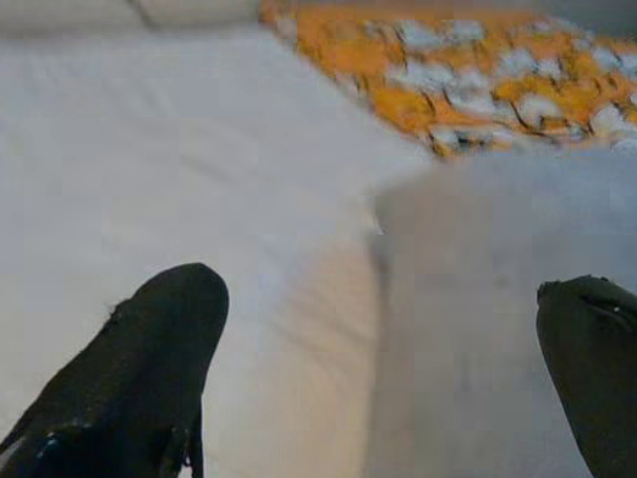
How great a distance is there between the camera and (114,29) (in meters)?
0.94

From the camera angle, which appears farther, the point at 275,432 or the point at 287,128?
the point at 287,128

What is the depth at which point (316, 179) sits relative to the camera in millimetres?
572

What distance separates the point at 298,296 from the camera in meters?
0.41

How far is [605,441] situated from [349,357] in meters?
0.29

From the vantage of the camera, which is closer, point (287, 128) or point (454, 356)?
point (454, 356)

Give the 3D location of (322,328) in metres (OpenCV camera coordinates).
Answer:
(0.004, 0.068, 0.380)

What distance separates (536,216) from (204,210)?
12.61 inches

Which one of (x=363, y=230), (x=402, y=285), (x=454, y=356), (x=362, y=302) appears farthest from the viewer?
(x=363, y=230)

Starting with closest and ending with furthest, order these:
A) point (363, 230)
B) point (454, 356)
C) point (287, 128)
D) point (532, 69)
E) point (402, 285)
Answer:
point (454, 356) → point (402, 285) → point (363, 230) → point (287, 128) → point (532, 69)

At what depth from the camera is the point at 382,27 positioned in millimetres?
1089

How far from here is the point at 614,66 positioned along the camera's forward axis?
37.57 inches

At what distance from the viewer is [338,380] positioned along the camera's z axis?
339 millimetres

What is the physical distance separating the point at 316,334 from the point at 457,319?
121 mm

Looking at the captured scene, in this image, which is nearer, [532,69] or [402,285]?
[402,285]

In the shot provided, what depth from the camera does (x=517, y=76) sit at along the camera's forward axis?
875 millimetres

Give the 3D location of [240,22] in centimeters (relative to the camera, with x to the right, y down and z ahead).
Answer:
(-15.5, -43.3, 102.6)

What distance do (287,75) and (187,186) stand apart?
0.39 m

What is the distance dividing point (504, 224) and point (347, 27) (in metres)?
0.87

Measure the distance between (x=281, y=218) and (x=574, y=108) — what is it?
0.53m

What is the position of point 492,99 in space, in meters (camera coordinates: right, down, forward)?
(0.272, -0.217, 0.775)

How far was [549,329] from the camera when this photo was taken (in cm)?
9.6

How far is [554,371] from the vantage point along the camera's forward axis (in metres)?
0.09
